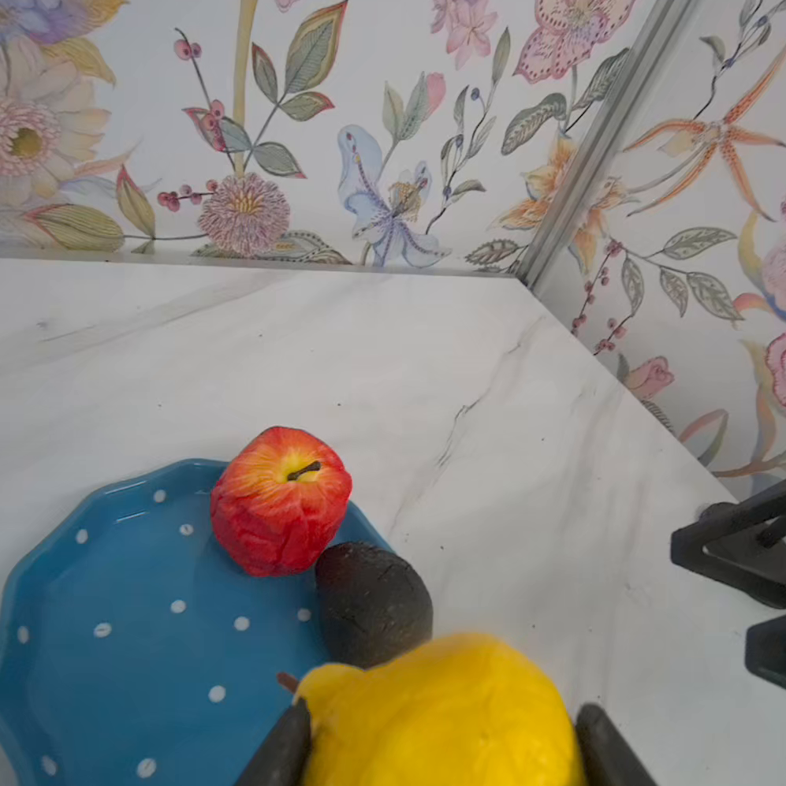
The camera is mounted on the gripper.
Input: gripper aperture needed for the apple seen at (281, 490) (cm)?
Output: ~6.4 cm
